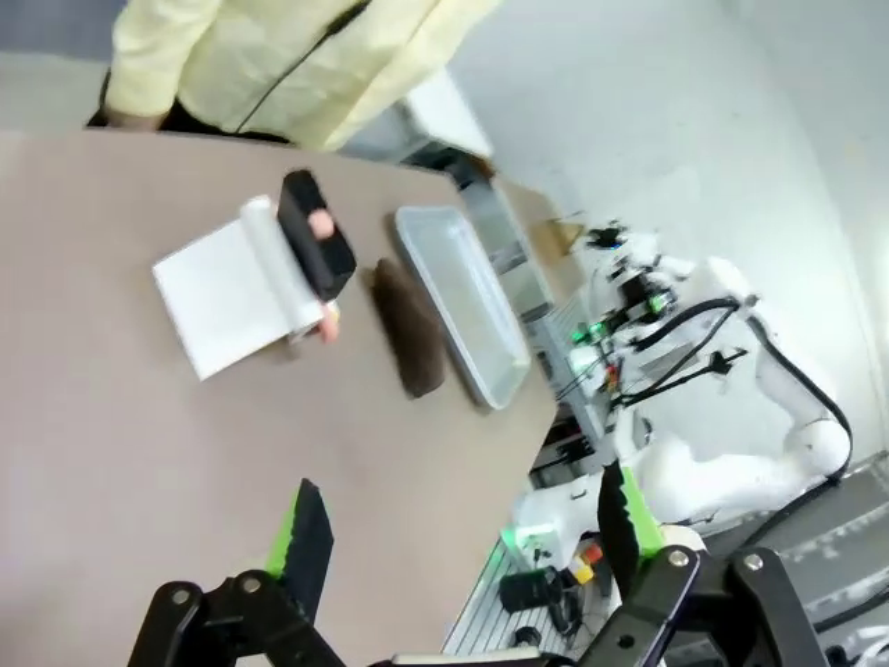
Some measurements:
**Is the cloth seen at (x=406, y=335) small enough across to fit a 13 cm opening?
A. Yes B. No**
A

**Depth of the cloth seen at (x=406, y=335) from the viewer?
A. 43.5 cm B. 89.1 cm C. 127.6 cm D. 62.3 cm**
D

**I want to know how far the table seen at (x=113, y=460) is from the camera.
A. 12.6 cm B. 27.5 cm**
B

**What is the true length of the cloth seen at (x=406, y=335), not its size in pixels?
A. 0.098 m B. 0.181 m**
B

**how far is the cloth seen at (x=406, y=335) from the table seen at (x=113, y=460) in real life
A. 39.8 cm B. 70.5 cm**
A

